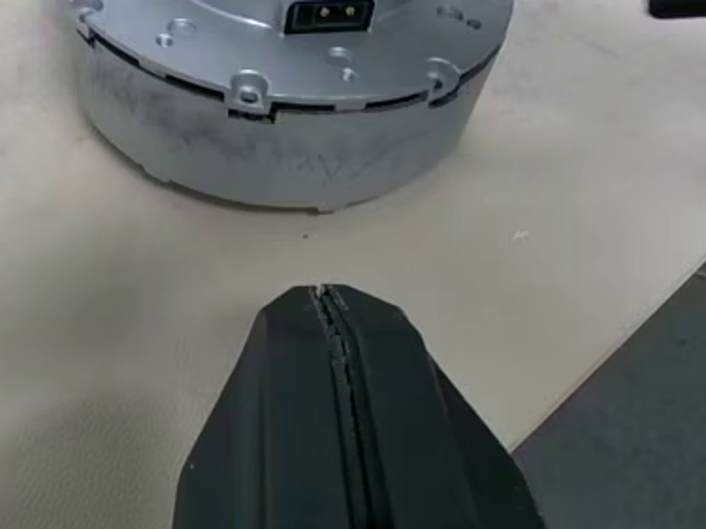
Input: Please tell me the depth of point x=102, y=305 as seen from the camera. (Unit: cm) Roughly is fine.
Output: 13 cm or so.
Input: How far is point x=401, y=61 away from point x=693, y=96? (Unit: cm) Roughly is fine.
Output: Somewhere around 11 cm.
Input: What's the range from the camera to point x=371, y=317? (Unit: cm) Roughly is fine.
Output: The depth is 8 cm.
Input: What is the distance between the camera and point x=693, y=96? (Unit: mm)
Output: Maybe 213 mm.
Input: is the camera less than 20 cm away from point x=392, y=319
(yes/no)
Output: Yes
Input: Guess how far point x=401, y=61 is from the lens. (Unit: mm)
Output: Looks like 137 mm.
